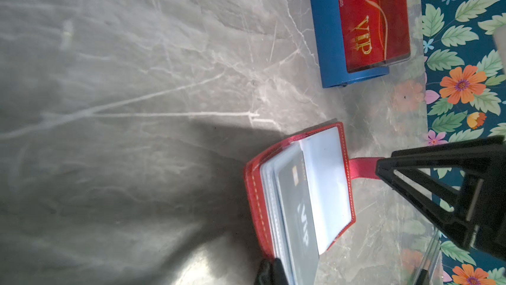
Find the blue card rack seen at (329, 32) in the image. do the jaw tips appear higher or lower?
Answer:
Lower
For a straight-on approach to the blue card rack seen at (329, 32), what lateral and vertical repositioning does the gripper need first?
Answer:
4.8 centimeters right / 10.0 centimeters up
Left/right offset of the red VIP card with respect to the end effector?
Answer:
8.6 centimeters right
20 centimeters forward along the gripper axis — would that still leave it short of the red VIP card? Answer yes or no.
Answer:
No
